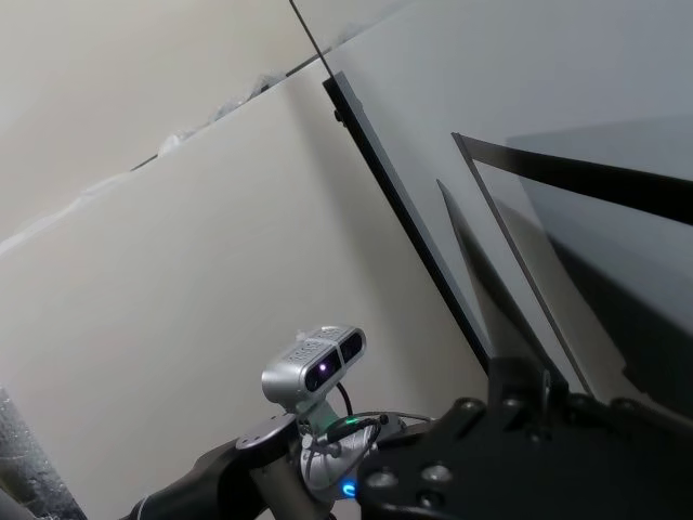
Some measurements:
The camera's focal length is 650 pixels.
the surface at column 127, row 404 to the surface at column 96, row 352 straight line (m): 0.10
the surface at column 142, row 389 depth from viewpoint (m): 1.12
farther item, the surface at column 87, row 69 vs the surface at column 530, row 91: surface at column 87, row 69
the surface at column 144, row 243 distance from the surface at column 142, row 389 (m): 0.25
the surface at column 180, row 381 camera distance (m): 1.12
